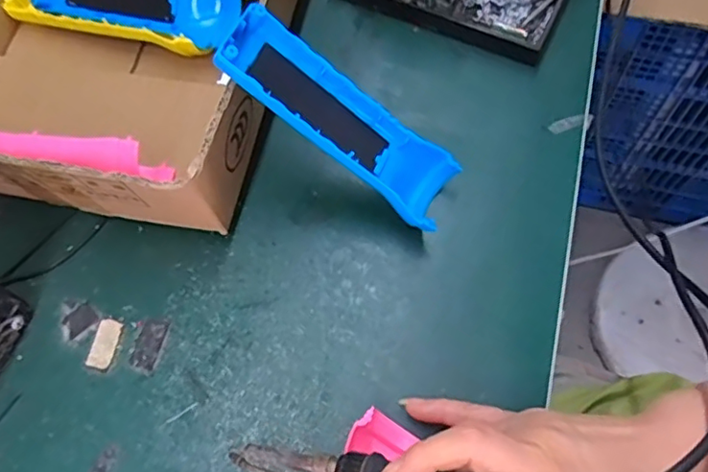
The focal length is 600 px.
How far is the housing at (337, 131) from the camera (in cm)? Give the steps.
Endpoints: (231, 33), (437, 195)
Real span ≈ 15.2 cm
Span in pixels = √((437 − 231)² + (195 − 33)²) = 262 px
Distance from the camera = focal length × real span / span in pixels = 600 × 15.2 / 262 = 34.8 cm
